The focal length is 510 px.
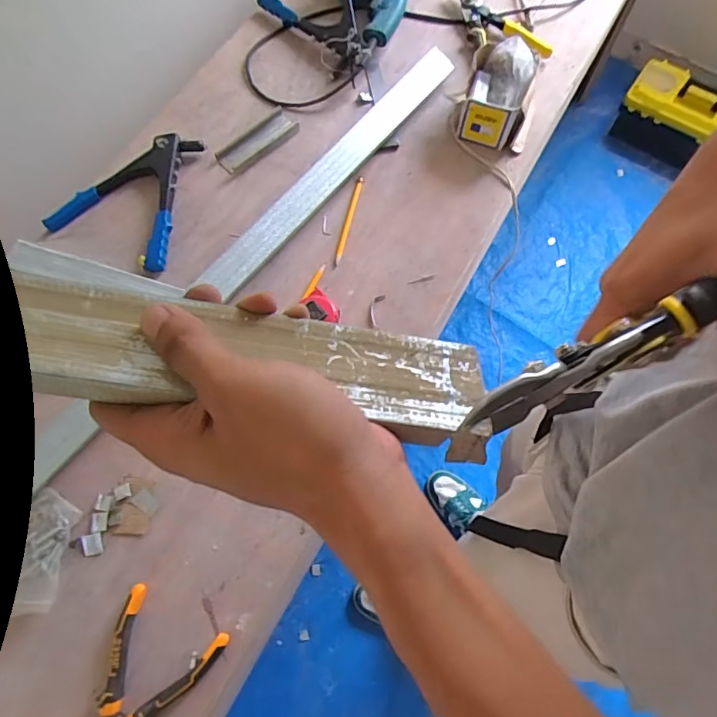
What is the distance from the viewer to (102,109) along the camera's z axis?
1.445 metres

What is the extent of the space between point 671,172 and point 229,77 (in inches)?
61.96

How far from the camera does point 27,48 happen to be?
1.198 meters

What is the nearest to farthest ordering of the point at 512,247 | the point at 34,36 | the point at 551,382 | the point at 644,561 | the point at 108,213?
the point at 551,382 → the point at 644,561 → the point at 108,213 → the point at 34,36 → the point at 512,247

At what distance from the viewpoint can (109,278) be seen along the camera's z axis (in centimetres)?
76.1

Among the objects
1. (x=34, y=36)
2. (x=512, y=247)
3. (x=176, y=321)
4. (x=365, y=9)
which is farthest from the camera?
(x=512, y=247)

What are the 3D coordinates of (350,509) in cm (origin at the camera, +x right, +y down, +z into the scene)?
(-0.3, 5.3, 17.7)

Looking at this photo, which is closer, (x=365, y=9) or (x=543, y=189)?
(x=365, y=9)

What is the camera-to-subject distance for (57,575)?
0.605 m

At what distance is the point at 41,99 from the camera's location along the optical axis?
132.7 centimetres

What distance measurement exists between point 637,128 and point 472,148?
120.4 cm

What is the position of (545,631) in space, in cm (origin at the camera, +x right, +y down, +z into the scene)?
(18.6, 27.2, 50.4)

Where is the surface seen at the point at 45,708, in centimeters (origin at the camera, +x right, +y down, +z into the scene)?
(-35.3, 39.3, 57.0)

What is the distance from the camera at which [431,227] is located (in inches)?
32.12

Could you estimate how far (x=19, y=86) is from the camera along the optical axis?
4.195 ft

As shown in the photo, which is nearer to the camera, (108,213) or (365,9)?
(108,213)

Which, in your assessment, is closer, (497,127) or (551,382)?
(551,382)

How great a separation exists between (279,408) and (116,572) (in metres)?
0.579

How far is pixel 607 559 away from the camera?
36.5 centimetres

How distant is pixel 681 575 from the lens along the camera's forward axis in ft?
1.017

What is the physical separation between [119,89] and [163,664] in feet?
4.786

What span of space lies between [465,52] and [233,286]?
63.4 cm

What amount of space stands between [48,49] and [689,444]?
1.559 metres
